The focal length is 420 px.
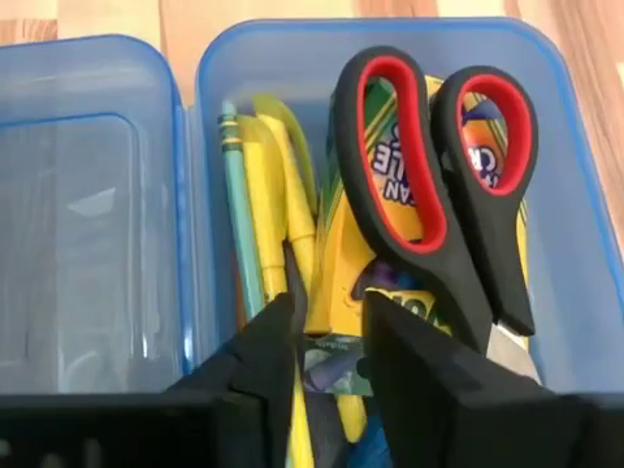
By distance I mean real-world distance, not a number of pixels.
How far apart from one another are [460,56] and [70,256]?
0.168 metres

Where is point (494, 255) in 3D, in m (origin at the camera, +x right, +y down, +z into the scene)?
(0.056, 0.007, 0.133)

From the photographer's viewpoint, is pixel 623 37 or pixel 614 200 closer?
pixel 614 200

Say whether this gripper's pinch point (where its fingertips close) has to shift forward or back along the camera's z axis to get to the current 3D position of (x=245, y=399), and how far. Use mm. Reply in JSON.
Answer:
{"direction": "back", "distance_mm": 56}

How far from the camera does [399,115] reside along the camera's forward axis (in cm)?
13.8

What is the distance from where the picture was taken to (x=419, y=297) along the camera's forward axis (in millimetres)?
131

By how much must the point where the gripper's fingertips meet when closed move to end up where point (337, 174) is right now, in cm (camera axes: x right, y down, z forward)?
(0.4, -3.9, 2.3)

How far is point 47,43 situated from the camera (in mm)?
173

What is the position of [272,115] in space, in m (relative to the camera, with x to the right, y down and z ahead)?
(-0.015, -0.046, 0.162)

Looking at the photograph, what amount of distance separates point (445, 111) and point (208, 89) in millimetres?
83

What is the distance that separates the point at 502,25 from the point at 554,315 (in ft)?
0.384

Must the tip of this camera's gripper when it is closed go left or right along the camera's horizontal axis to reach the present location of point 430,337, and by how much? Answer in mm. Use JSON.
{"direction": "right", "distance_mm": 18}

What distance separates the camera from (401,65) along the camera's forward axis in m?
0.135

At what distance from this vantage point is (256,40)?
5.94 inches

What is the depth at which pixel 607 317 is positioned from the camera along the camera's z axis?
18.1 centimetres

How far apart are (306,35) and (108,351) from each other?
5.34 inches

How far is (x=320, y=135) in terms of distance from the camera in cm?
16.9

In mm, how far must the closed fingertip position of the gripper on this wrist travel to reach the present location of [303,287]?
38

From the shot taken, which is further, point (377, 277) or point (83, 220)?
point (83, 220)

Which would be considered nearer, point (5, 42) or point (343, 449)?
point (343, 449)

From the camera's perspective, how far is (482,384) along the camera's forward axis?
62 mm

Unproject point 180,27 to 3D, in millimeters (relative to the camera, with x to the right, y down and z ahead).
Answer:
(-59, -92, 186)

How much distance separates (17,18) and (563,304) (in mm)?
262

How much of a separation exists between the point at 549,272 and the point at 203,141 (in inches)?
5.91

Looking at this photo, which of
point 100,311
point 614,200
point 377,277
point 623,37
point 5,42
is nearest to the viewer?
point 377,277

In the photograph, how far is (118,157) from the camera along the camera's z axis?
16.6cm

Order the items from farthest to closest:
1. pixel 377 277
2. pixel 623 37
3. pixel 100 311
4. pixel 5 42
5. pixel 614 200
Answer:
pixel 623 37 > pixel 614 200 > pixel 5 42 > pixel 100 311 > pixel 377 277
